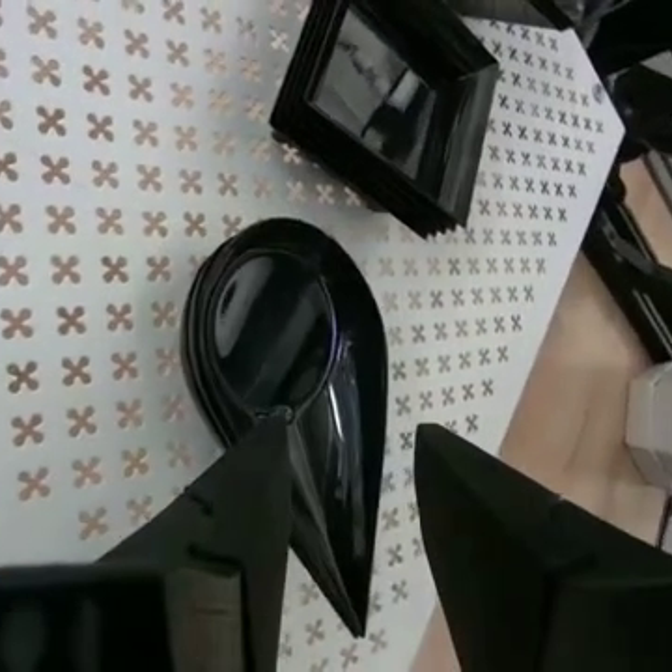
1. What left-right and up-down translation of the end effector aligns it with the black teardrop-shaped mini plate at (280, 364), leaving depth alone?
Lining up the fingers on the black teardrop-shaped mini plate at (280, 364) means moving them 16 mm to the left and 0 mm up.
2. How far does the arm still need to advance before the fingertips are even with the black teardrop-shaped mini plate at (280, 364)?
Counting only the direction the gripper points, the black teardrop-shaped mini plate at (280, 364) is ahead of the jaw tips by 39 mm.
